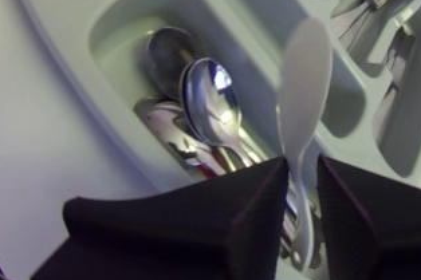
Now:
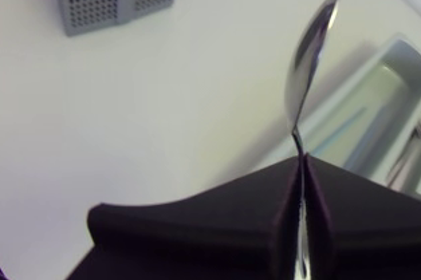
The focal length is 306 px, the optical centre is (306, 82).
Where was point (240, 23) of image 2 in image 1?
out of view
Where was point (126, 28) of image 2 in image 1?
out of view
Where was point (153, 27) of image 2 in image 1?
out of view
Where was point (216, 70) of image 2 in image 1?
out of view
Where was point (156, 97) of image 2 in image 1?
out of view
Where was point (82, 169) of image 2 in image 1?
out of view
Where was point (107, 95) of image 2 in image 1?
out of view
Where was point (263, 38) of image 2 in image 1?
out of view
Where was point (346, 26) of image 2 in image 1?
out of view
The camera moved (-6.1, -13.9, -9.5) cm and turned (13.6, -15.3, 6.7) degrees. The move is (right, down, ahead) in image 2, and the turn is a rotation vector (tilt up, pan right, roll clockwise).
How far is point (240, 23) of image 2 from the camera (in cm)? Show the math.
In image 1: out of view, so can't triangulate
Estimated depth ~ 38.4 cm
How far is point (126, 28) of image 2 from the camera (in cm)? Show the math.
In image 1: out of view, so can't triangulate
Estimated depth ~ 29.7 cm
